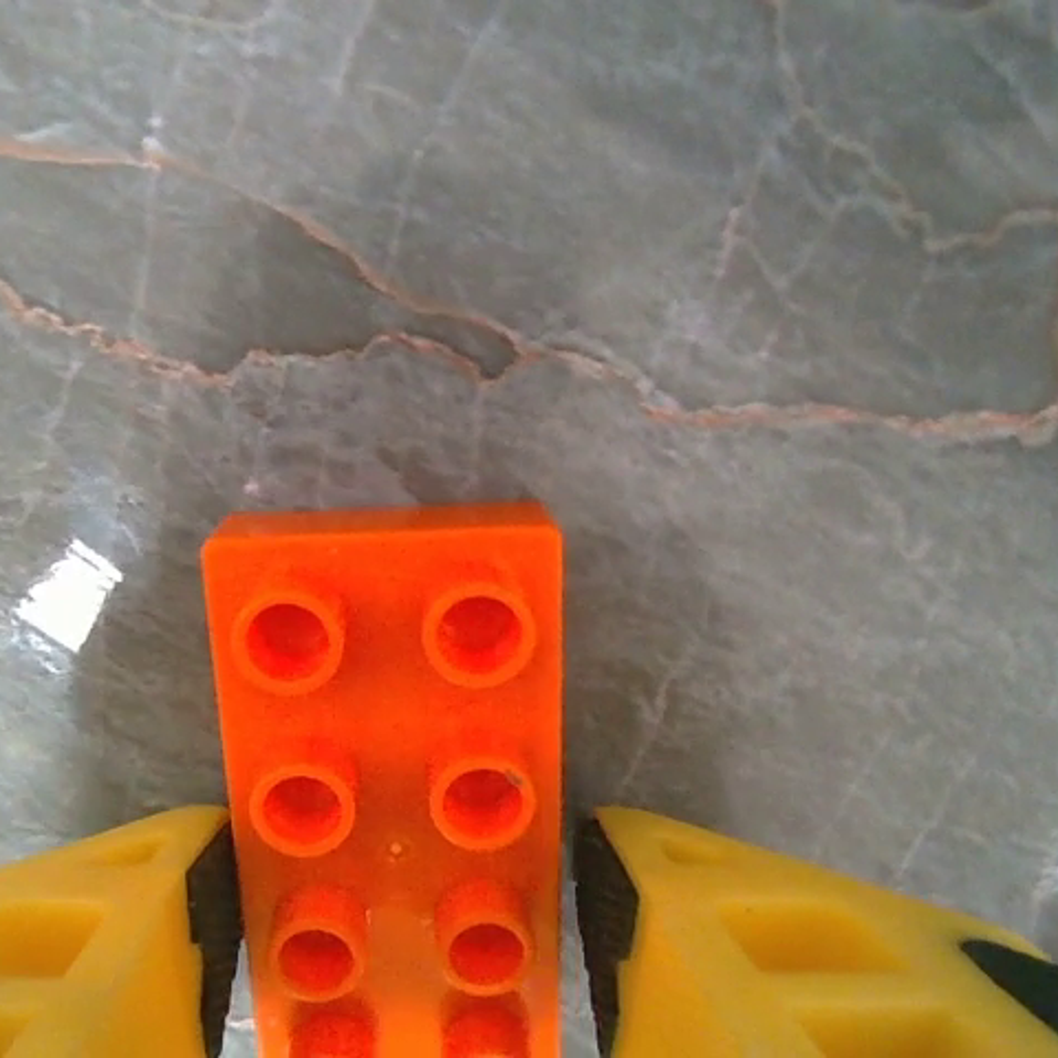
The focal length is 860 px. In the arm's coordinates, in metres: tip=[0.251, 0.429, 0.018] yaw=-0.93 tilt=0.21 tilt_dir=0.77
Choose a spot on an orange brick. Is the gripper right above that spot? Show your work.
Orange brick: at (382, 706)
Where the gripper would land: (411, 845)
Gap right in the picture ~ -0.002 m
Gap up in the picture ~ 0.022 m
Picture right, in the arm's axes = (cos(yaw), sin(yaw)) = (cos(-0.93), sin(-0.93)) = (0.598, -0.802)
Picture up, in the arm's axes = (-sin(yaw), cos(yaw)) = (0.802, 0.598)
Move = gap right * picture right + gap up * picture up = -0.002 * (0.598, -0.802) + 0.022 * (0.802, 0.598) = (0.016, 0.015) m
Target = tip + move = (0.251, 0.429) + (0.016, 0.015) = (0.267, 0.444) m
Distance to move = sqrt(0.016**2 + 0.015**2) = 0.022 m
Lined up (within 0.02 m)? 0.022 >= 0.02, so no
